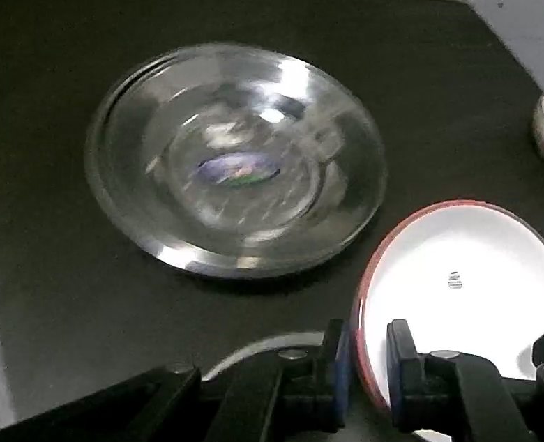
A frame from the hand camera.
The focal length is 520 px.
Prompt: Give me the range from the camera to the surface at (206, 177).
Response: 29.5 centimeters

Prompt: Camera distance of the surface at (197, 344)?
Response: 25.0 centimeters

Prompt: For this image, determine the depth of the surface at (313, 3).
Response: 43.3 centimeters

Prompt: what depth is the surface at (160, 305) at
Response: 25.7 centimeters

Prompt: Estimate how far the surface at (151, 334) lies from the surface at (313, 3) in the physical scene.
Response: 32.2 centimeters

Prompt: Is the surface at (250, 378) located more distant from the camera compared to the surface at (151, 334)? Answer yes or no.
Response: No

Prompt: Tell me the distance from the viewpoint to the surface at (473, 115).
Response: 39.7 centimeters

